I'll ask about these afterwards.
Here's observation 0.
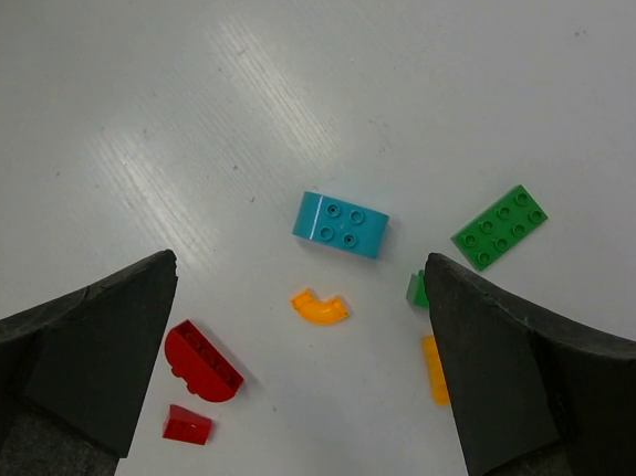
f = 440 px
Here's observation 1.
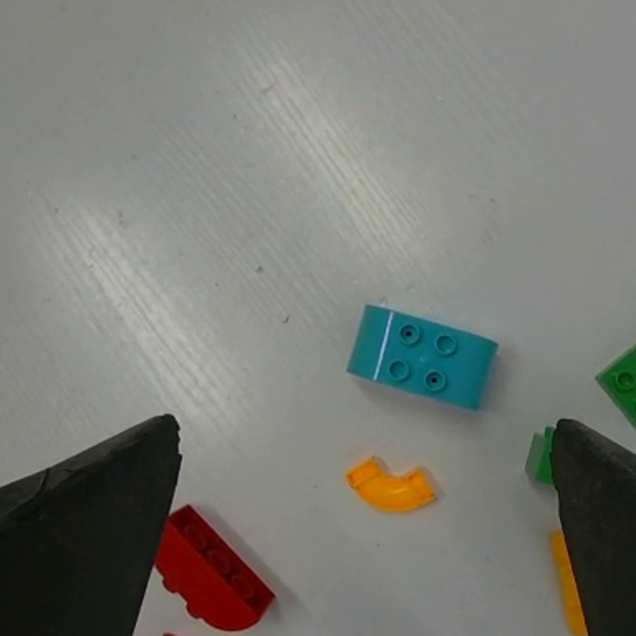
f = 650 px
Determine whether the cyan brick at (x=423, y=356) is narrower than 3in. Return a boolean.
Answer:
True
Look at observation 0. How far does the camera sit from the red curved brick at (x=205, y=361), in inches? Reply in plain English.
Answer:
The depth is 11.8in.
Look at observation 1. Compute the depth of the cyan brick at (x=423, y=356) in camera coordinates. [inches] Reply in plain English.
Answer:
Close to 10.9in.
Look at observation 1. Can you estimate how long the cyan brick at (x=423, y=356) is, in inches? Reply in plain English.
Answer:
2.3in end to end.
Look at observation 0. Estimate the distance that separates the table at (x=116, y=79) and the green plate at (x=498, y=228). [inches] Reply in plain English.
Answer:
Looks like 12.3in.
